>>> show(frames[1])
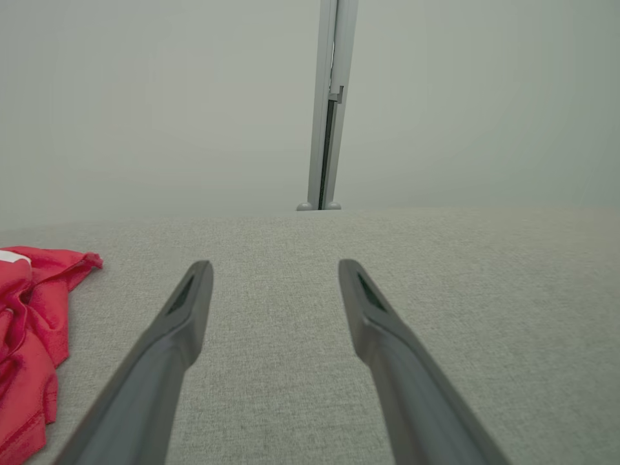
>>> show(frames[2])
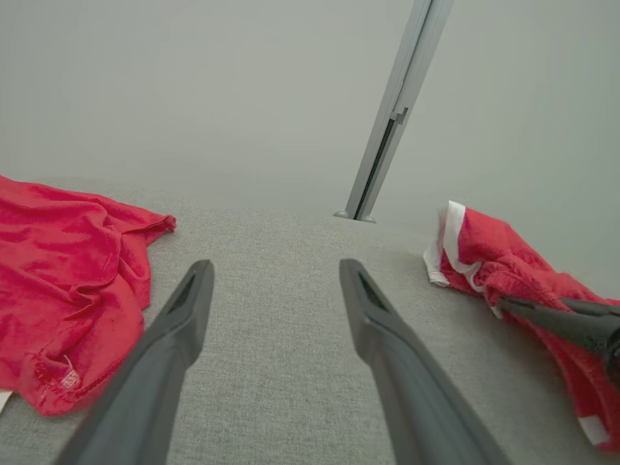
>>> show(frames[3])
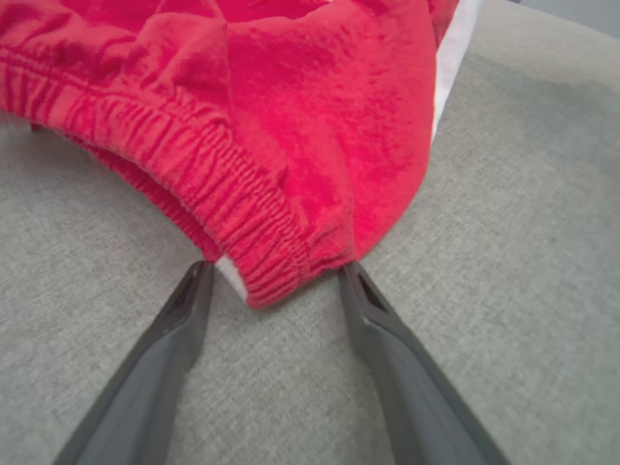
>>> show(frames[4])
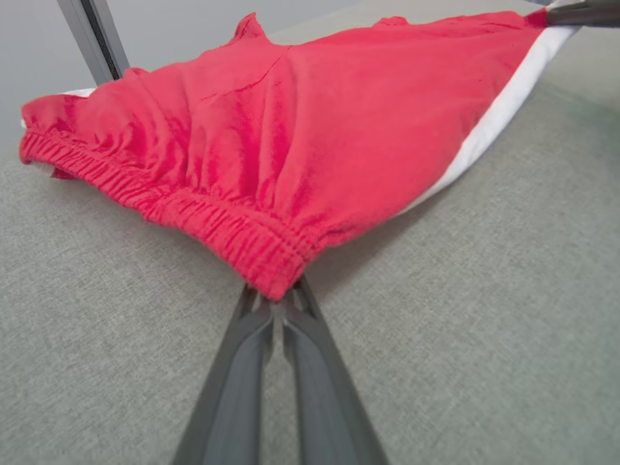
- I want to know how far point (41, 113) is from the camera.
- I'd say 0.158 metres.
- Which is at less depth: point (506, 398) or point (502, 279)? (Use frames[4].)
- Closer: point (506, 398)
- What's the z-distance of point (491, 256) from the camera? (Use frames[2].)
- It's roughly 0.308 metres from the lens.
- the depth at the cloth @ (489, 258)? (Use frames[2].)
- It's roughly 0.309 metres from the lens.
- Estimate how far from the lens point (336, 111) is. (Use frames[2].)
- 0.703 metres, roughly.
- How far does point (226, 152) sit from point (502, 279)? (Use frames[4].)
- 0.149 metres or so.
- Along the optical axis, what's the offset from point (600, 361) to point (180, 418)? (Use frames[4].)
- That's about -0.029 metres.
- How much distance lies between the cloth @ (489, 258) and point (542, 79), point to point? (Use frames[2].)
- Somewhere around 0.604 metres.
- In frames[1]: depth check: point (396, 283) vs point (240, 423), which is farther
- That's point (396, 283).
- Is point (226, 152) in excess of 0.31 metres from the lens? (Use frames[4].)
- nope
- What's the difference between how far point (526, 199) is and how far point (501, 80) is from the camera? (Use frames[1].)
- Estimated 0.168 metres.
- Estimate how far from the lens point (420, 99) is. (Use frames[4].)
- It's roughly 0.205 metres from the lens.
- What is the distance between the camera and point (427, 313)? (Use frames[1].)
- It's about 0.272 metres away.
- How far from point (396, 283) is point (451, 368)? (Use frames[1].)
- I get 0.096 metres.
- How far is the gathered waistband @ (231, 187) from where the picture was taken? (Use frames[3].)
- Close to 0.082 metres.
